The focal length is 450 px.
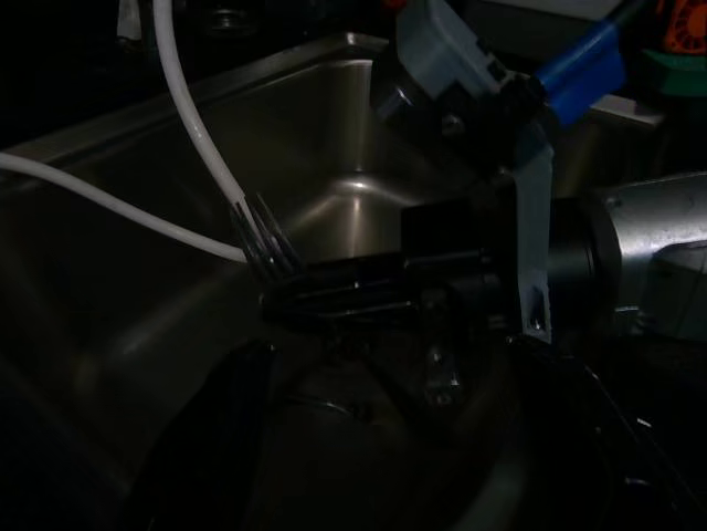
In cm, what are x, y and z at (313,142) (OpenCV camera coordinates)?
(-4.9, -14.6, 52.7)

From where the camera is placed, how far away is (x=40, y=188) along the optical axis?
0.31 m

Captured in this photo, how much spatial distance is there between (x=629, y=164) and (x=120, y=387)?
1.685 ft

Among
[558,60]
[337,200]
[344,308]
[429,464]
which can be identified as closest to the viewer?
[558,60]

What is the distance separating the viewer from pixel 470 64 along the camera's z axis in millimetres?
118

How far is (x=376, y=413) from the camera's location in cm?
40.3

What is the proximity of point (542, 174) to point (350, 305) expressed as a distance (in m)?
0.07

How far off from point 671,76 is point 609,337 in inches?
15.43

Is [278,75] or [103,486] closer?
[103,486]

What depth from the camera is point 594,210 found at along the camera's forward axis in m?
0.15

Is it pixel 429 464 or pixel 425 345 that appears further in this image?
pixel 429 464

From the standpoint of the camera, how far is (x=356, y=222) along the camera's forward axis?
57.7cm

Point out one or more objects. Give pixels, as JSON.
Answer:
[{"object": "white hose", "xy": [199, 132]}]

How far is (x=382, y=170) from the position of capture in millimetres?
588

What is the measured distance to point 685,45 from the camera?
0.44 metres

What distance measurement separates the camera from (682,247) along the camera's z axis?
14.2cm

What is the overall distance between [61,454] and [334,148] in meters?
0.46

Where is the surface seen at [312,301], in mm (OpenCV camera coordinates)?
(-16, 13, 168)
